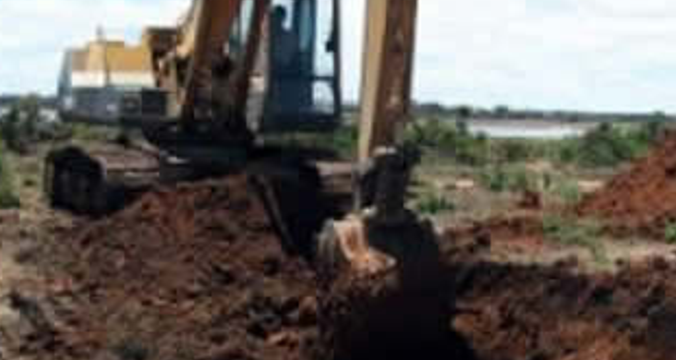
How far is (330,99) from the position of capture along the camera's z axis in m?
21.2

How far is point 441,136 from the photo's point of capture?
52567 mm

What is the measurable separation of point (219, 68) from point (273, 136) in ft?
3.66

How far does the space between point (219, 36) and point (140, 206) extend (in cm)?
264

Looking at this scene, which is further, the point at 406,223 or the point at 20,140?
the point at 20,140

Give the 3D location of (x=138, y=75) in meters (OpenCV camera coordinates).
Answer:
(-2.79, -1.47, 24.10)

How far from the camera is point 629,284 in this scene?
15.1m

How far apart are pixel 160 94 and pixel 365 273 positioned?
10.2m

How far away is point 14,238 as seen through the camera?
22.9 metres

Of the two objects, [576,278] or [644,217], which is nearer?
[576,278]

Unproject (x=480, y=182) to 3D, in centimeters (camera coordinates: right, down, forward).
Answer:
(296, 5, 3552)

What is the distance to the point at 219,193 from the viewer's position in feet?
64.2

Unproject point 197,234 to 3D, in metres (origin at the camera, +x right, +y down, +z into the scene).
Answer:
(-1.54, 0.60, 18.85)

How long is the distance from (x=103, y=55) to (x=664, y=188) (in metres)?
8.13

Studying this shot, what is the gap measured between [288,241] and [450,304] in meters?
5.38

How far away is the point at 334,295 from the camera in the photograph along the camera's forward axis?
13.8 metres

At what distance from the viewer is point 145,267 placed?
1831cm

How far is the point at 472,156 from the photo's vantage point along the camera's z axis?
155 ft

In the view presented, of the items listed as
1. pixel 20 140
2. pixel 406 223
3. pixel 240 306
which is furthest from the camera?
pixel 20 140

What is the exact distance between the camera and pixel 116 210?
22.1m

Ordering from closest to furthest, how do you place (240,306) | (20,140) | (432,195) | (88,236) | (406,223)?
1. (406,223)
2. (240,306)
3. (88,236)
4. (432,195)
5. (20,140)

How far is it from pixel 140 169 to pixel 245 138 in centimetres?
141
